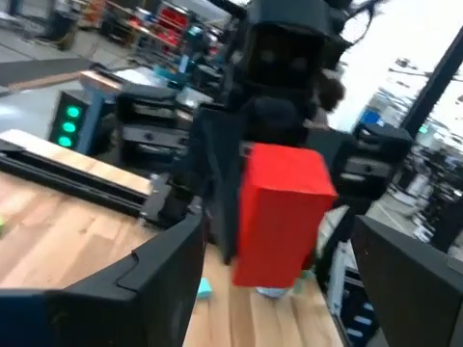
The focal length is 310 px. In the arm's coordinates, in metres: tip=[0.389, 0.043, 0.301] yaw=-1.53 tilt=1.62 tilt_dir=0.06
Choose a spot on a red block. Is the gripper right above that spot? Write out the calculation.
Red block: pixel (279, 217)
Spot straight below the gripper: (285, 230)
Gap right in the picture ≈ -0.003 m
Gap up in the picture ≈ 0.007 m
Picture right, in the arm's axes = (cos(yaw), sin(yaw)) = (cos(-1.53), sin(-1.53)) = (0.041, -0.999)
Picture up, in the arm's axes = (-sin(yaw), cos(yaw)) = (0.999, 0.041)
Move = gap right * picture right + gap up * picture up = -0.003 * (0.041, -0.999) + 0.007 * (0.999, 0.041) = (0.007, 0.003) m
New position = tip + move = (0.389, 0.043) + (0.007, 0.003) = (0.396, 0.046) m
Distance to move = sqrt(0.007^2 + 0.003^2) = 0.008 m
Lined up (within 0.02 m)? 0.008 < 0.02, so yes
